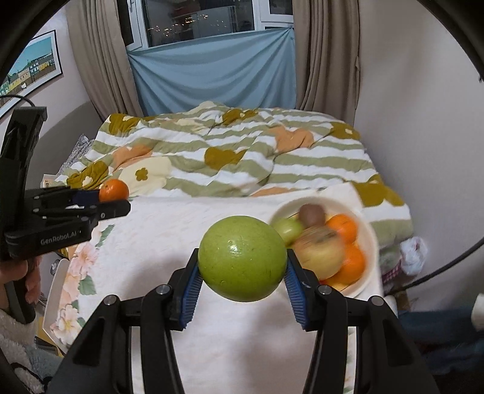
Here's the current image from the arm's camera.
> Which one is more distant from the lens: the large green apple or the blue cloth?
blue cloth
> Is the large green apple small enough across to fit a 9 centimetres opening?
Yes.
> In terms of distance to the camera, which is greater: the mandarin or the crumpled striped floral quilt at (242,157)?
crumpled striped floral quilt
